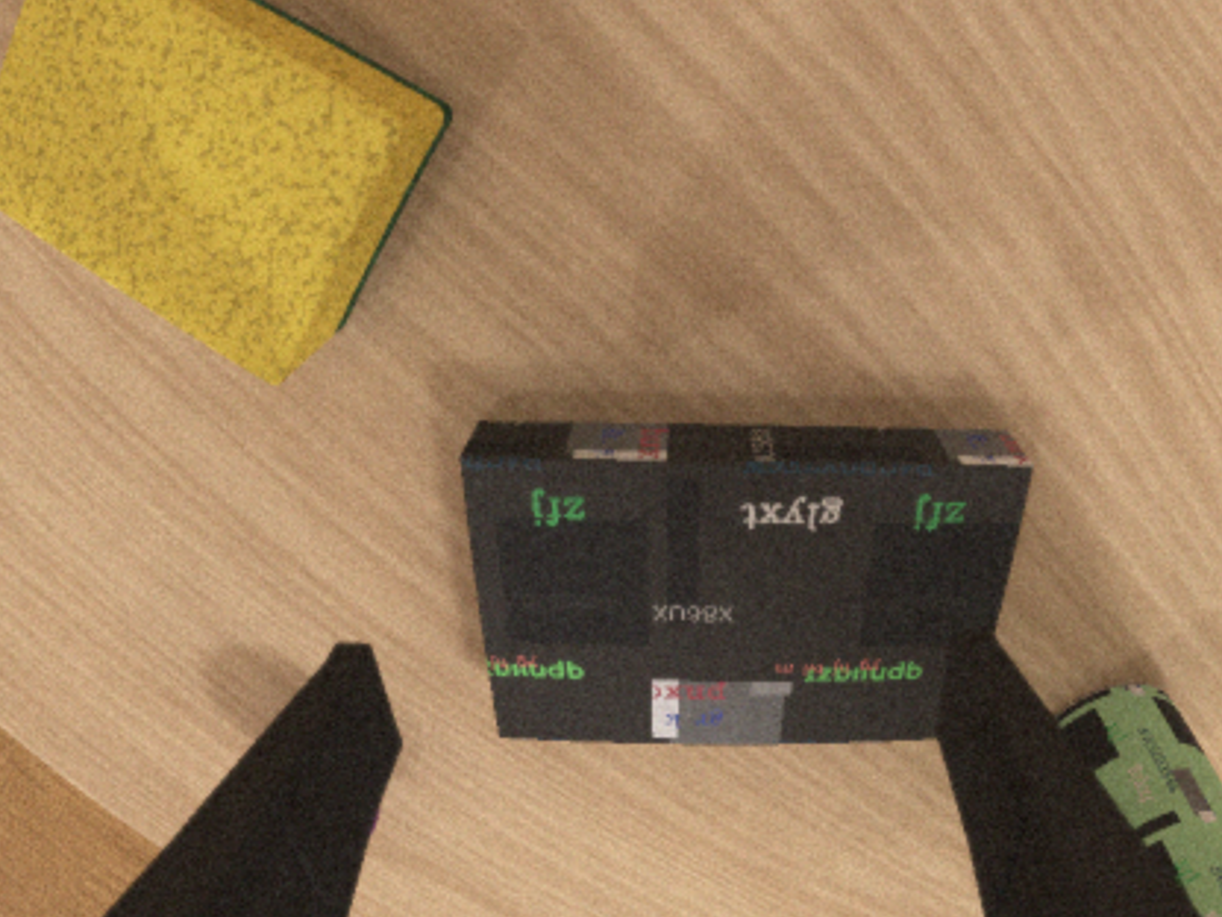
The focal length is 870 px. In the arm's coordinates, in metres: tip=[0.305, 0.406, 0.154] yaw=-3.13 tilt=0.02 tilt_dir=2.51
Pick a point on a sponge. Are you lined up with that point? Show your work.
Sponge: pixel (201, 148)
Going straight down, the gripper lands at: (668, 480)
Error right in the picture ≈ -0.080 m
Error up in the picture ≈ 0.079 m
Picture right, in the arm's axes = (cos(yaw), sin(yaw)) = (cos(-3.13), sin(-3.13)) = (-1.000, -0.012)
Picture up, in the arm's axes = (-sin(yaw), cos(yaw)) = (0.012, -1.000)
Move = error right × picture right + error up × picture up = -0.080 × (-1.000, -0.012) + 0.079 × (0.012, -1.000) = (0.081, -0.078) m
Target = tip + move = (0.305, 0.406) + (0.081, -0.078) = (0.386, 0.328) m
Length of the move = √(0.081² + (-0.078)²) = 0.112 m
Lined up (within 0.02 m)? 0.112 ≥ 0.02, so no
